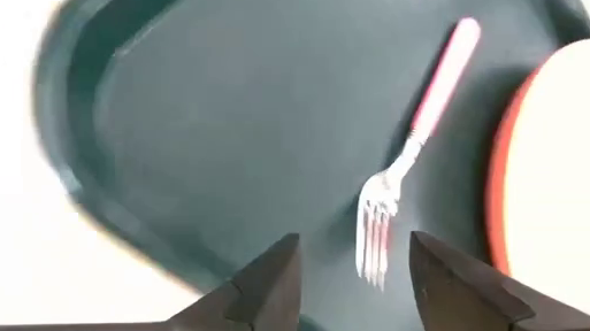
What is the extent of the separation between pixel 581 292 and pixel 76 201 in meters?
0.370

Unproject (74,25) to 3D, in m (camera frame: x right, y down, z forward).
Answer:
(-0.082, -0.052, 0.147)

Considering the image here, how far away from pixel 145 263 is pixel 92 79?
81 mm

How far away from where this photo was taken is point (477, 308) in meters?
0.064

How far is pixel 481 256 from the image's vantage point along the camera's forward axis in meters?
0.258

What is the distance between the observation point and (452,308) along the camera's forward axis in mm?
75

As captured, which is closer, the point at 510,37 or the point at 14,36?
the point at 14,36

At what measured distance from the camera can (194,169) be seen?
177 mm

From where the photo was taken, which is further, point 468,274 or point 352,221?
point 352,221

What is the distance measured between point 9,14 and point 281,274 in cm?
15.3

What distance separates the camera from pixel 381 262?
0.723 feet

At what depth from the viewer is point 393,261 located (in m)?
0.224

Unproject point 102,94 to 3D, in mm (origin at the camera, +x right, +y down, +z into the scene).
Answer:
(-80, -29, 163)

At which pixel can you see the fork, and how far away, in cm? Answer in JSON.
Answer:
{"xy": [412, 155], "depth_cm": 23.1}

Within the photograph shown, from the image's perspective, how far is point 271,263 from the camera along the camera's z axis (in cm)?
8.2

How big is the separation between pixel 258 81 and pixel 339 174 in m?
0.067

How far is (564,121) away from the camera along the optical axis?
285 mm

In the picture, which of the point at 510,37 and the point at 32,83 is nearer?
the point at 32,83
